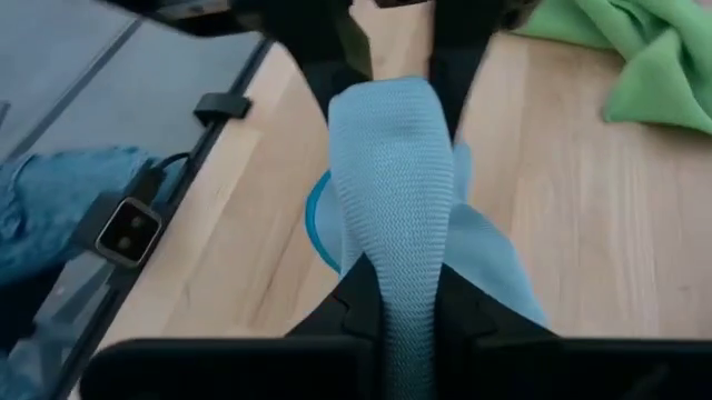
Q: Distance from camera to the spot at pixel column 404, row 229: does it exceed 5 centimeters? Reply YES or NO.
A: YES.
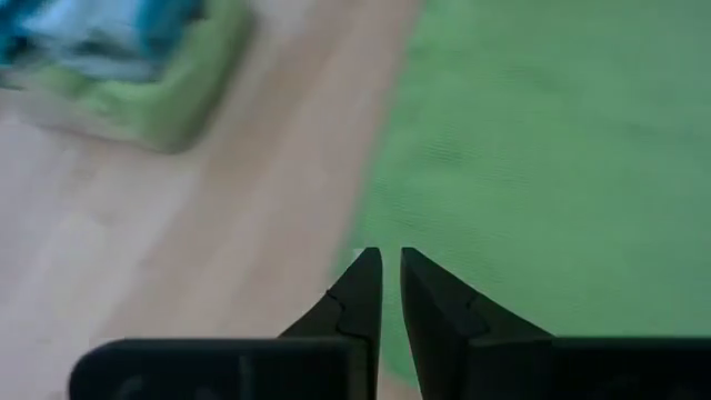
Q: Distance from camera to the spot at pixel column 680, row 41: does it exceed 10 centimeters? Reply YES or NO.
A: YES.
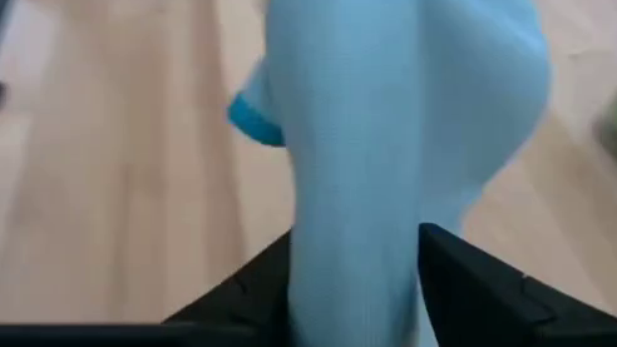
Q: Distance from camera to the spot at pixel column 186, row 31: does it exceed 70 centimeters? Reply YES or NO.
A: NO.
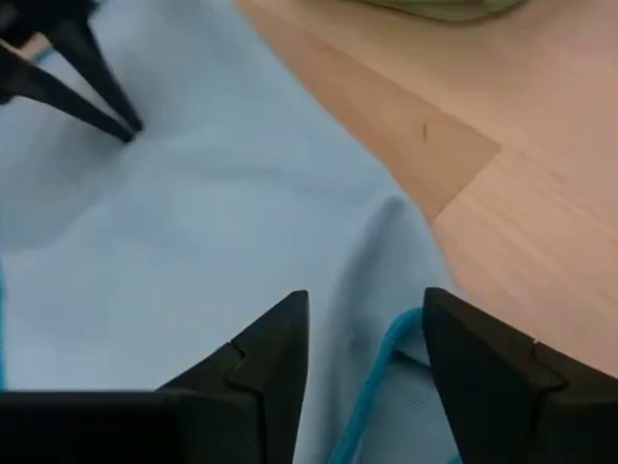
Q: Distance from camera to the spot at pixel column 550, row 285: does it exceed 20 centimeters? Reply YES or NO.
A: NO.
